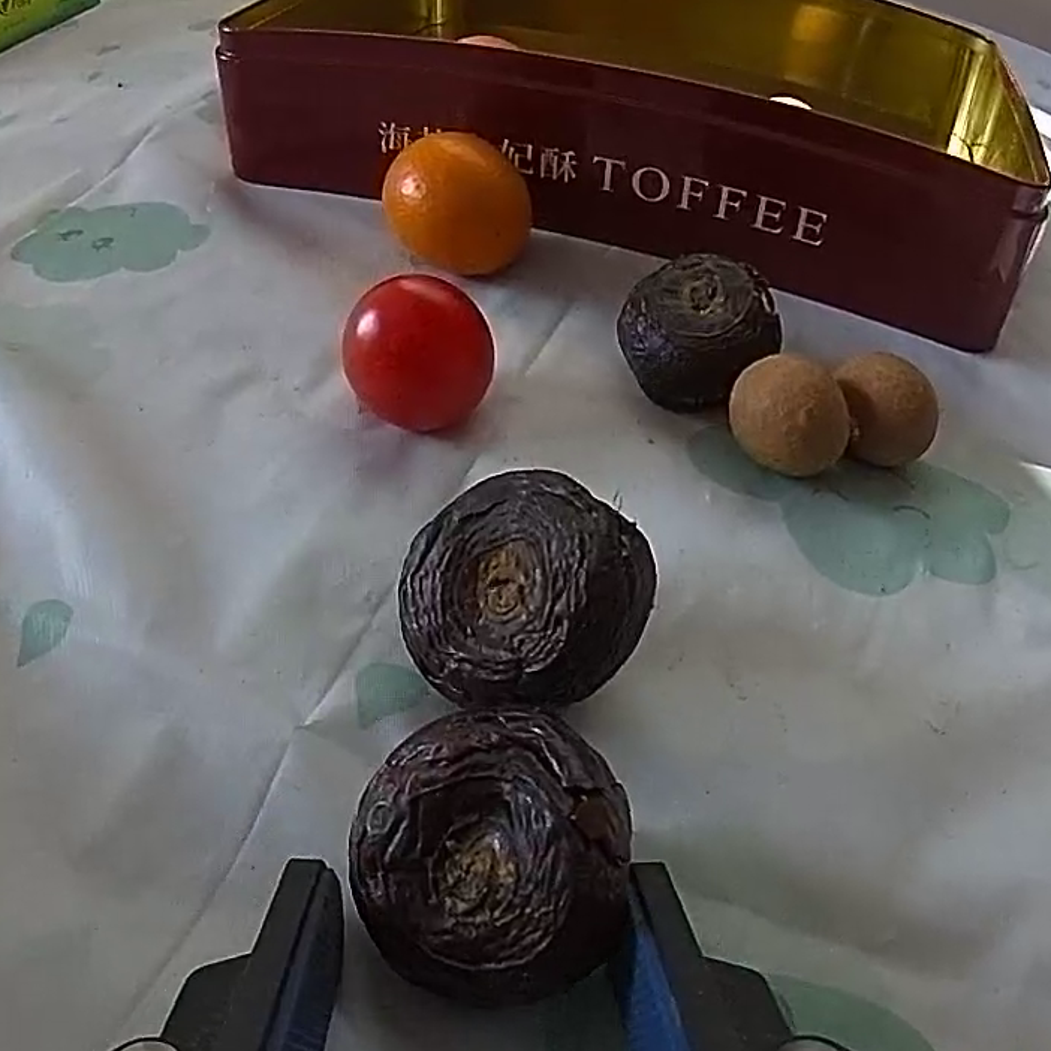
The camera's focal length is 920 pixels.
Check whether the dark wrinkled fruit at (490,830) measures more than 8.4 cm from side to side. no
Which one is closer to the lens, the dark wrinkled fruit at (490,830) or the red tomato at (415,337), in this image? dark wrinkled fruit
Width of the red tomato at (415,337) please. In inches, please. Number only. 1.1
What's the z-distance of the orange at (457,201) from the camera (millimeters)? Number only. 196
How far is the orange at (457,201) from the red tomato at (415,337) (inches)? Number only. 2.2
